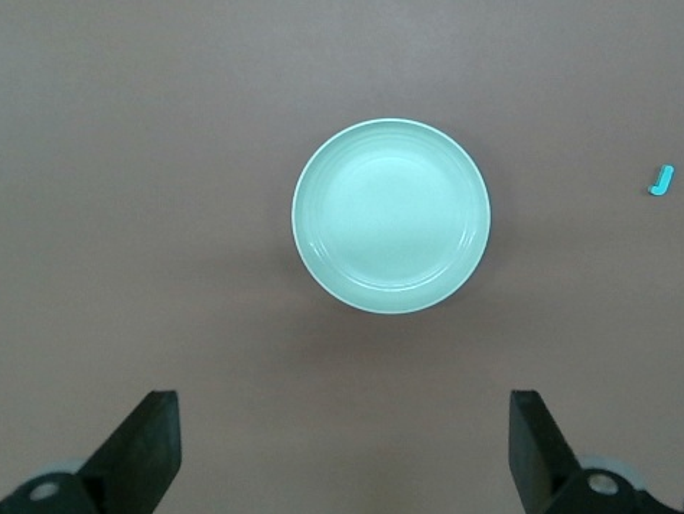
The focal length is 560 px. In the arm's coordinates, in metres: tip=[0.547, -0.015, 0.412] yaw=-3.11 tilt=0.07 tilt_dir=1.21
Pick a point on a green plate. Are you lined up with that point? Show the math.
Green plate: at (391, 199)
Going straight down, the gripper lands at: (382, 189)
Error right in the picture ≈ 0.009 m
Error up in the picture ≈ -0.011 m
Picture right, in the arm's axes = (cos(yaw), sin(yaw)) = (cos(-3.11), sin(-3.11)) = (-1.000, -0.032)
Picture up, in the arm's axes = (-sin(yaw), cos(yaw)) = (0.032, -1.000)
Move = error right × picture right + error up × picture up = 0.009 × (-1.000, -0.032) + (-0.011) × (0.032, -1.000) = (-0.009, 0.011) m
Goal = tip + move = (0.547, -0.015) + (-0.009, 0.011) = (0.538, -0.004) m
Length of the move = √((-0.009)² + 0.011²) = 0.014 m
Lined up (within 0.02 m)? 0.014 < 0.02, so yes
